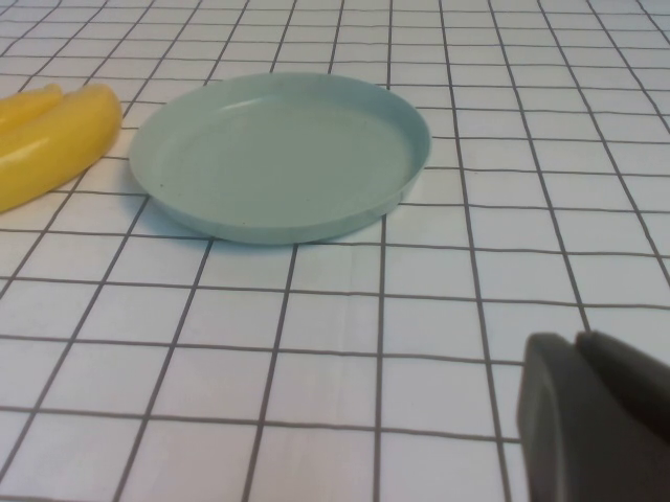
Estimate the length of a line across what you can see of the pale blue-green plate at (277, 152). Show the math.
Actual size ≈ 18.7 cm
Opposite edges: (130, 158), (427, 158)
Apparent size = 427 − 130 = 297 px
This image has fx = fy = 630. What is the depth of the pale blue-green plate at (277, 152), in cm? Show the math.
Depth = focal length × actual size / apparent size = 630 × 18.7 / 297 = 39.7 cm
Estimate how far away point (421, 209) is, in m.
0.39
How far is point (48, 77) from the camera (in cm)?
52.9
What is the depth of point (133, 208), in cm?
38.9
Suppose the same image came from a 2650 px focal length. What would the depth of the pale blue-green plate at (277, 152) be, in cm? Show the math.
Depth = focal length × actual size / apparent size = 2650 × 18.7 / 297 = 166.9 cm
